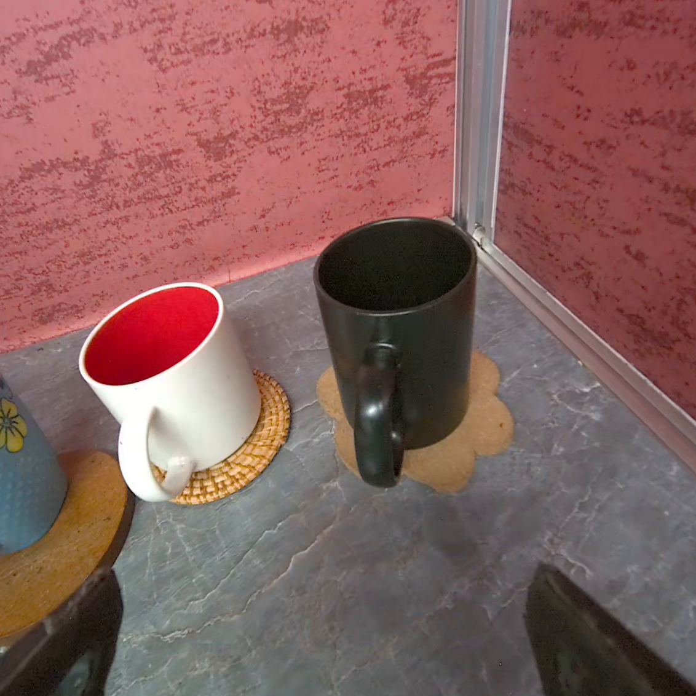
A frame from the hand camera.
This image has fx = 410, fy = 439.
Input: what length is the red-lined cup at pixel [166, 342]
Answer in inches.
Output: 4.4 in
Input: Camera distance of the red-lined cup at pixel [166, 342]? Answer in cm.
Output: 27.7 cm
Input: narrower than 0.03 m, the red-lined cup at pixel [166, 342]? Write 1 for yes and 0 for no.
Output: 0
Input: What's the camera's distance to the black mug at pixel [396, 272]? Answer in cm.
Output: 24.8 cm
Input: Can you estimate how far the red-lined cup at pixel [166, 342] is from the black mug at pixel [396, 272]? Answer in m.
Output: 0.155 m
